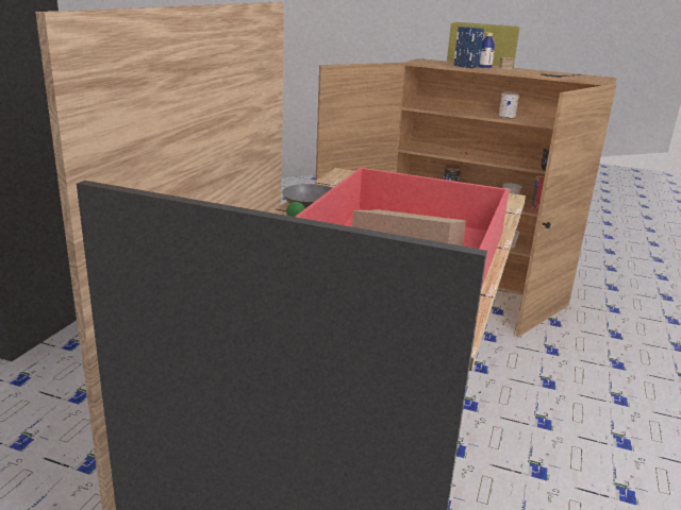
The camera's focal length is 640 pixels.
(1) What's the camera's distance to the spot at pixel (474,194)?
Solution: 1.65 metres
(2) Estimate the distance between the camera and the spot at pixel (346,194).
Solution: 1.64 metres
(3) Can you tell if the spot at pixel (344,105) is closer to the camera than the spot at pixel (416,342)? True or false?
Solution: false
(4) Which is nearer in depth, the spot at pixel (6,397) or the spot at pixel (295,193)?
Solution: the spot at pixel (295,193)
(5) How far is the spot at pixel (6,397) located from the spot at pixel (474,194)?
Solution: 1.69 metres
